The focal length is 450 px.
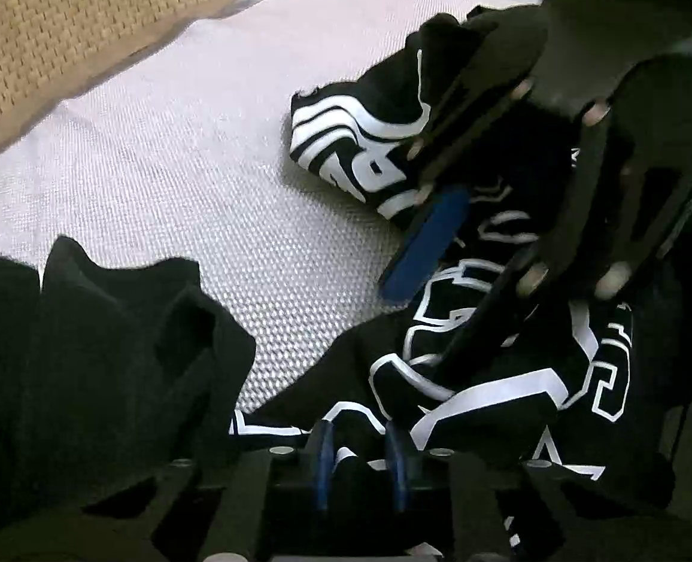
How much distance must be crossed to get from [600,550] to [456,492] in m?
0.031

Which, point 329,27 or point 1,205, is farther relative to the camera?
point 329,27

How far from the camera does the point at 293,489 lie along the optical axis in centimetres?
8.8

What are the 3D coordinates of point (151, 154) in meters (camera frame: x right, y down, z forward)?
(-0.134, -0.091, 0.290)

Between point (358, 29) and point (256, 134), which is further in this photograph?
point (358, 29)

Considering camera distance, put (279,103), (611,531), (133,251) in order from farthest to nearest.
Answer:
(279,103), (133,251), (611,531)

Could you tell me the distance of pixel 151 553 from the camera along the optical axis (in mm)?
58

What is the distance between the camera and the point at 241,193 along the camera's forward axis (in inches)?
10.47

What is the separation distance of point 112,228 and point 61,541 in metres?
0.228

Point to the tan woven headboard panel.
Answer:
(36, 15)

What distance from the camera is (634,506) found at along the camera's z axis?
6.6 centimetres

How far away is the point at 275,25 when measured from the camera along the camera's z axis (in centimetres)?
41.1

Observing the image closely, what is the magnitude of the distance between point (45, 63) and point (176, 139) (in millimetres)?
227

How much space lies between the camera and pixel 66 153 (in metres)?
0.301

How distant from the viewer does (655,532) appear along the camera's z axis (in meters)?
0.055

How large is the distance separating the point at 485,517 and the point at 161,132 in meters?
0.322

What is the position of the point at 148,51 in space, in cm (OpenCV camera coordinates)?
(-20.2, -24.0, 39.5)

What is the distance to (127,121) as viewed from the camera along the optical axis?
31.8 centimetres
